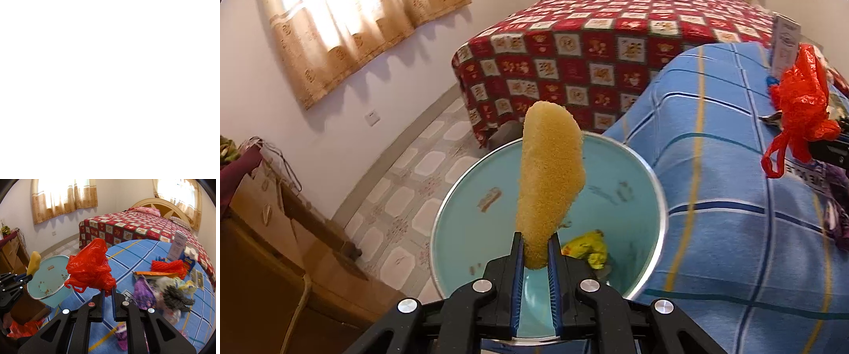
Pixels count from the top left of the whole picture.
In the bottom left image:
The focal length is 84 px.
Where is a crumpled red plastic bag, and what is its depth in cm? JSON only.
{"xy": [91, 268], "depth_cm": 9.3}
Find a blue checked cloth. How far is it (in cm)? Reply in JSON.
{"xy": [135, 254], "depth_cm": 29.3}
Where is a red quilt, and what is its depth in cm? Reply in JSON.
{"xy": [128, 226], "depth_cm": 60.6}
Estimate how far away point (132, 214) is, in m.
1.214
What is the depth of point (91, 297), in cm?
17.4
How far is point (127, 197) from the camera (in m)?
1.878
